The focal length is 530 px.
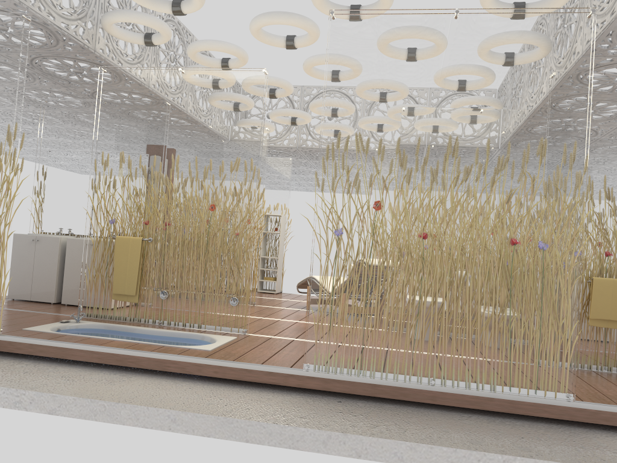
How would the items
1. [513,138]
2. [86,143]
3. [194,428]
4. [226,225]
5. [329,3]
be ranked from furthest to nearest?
1. [86,143]
2. [226,225]
3. [329,3]
4. [513,138]
5. [194,428]

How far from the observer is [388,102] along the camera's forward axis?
148 inches

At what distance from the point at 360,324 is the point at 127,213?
2.91 metres

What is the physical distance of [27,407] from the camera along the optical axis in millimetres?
3409

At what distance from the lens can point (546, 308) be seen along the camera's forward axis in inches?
139

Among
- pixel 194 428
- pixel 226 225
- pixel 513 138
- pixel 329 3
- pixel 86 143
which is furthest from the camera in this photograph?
pixel 86 143

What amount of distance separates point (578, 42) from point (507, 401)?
243 centimetres

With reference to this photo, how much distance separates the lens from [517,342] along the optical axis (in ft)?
11.6

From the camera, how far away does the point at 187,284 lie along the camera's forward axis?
5.29m

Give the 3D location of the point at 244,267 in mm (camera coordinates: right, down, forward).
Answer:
(-624, 348, 5193)

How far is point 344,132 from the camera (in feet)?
12.5

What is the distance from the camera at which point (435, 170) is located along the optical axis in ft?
12.1

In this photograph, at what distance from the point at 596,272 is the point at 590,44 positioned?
6.65 feet

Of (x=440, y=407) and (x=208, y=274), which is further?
(x=208, y=274)

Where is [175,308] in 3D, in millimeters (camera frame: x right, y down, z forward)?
(-1318, 768, 5301)

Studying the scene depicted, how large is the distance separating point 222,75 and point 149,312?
97.4 inches

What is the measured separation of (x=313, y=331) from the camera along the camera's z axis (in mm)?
3786

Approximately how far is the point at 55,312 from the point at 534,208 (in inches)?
189

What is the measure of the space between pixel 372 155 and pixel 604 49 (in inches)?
99.6

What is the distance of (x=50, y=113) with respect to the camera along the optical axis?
7.06 metres

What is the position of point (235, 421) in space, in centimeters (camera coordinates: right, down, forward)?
(-43, 112, 316)

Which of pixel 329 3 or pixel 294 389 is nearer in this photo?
pixel 294 389

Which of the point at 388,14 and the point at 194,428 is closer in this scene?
the point at 194,428
